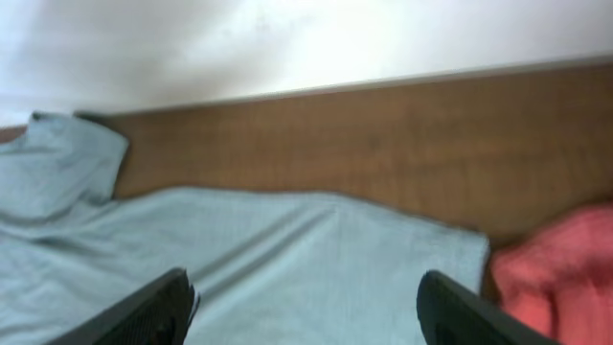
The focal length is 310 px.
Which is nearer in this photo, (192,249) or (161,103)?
(192,249)

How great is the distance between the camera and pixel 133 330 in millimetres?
65

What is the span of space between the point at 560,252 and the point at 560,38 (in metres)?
0.193

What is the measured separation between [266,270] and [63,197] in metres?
0.265

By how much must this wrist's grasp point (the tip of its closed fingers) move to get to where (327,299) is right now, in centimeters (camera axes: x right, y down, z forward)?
(2.3, 9.2, 21.3)

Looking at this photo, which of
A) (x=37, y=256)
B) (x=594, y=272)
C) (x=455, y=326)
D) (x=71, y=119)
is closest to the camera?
(x=455, y=326)

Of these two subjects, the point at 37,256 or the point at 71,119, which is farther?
the point at 71,119

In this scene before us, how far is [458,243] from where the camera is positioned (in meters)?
0.301

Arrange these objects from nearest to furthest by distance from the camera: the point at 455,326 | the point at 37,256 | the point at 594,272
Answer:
the point at 455,326
the point at 594,272
the point at 37,256

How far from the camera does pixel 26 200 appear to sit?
1.241ft

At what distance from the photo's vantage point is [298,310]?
31.0 cm

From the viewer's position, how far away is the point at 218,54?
283 mm

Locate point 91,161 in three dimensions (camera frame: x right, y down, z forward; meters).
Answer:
(-0.260, -0.012, 0.378)

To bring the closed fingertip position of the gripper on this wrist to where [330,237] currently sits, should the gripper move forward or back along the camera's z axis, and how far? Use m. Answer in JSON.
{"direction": "forward", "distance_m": 0.225}

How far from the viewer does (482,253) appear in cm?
29.6

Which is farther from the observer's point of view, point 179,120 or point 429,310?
point 179,120

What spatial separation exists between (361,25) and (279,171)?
16.6 cm

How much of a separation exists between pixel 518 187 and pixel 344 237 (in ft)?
0.585

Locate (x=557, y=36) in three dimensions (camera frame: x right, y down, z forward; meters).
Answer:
(0.227, -0.120, 0.275)

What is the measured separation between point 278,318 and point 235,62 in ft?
0.839

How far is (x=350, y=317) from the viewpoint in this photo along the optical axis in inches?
11.88

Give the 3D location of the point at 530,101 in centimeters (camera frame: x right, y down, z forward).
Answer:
(23.4, -7.3, 31.8)

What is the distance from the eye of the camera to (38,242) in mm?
366

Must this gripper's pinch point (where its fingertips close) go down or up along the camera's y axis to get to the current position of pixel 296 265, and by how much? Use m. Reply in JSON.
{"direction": "down", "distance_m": 0.062}

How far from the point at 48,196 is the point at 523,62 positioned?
56.0cm

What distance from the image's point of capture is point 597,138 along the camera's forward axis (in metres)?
0.301

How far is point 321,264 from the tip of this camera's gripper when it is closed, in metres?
0.230
